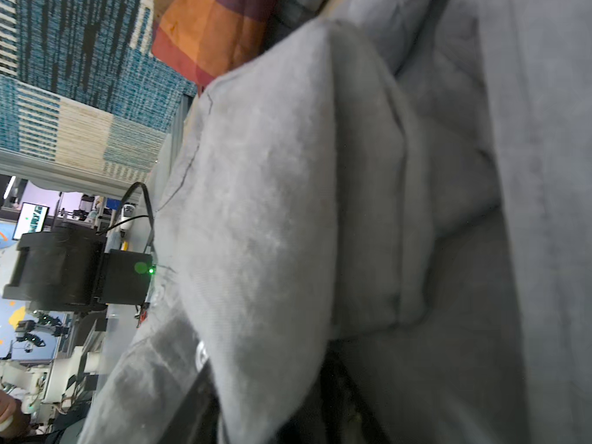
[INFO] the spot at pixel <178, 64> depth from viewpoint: 18.7 centimeters.
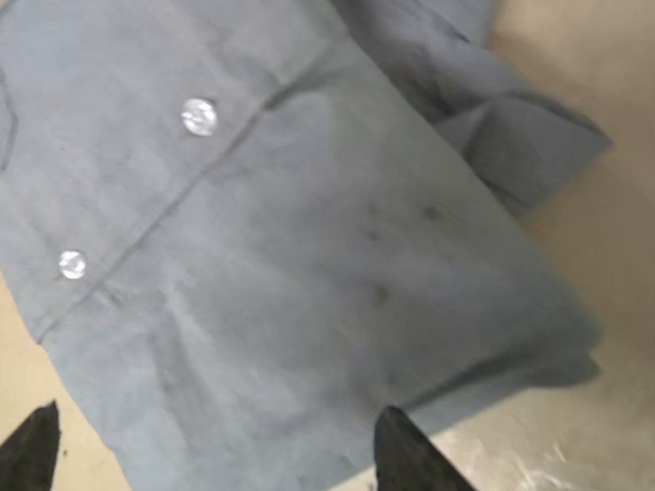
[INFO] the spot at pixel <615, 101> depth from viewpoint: 15.4 centimeters.
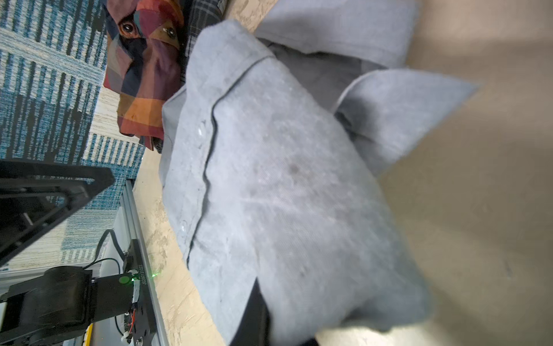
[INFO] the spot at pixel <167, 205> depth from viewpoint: 19.9 centimeters.
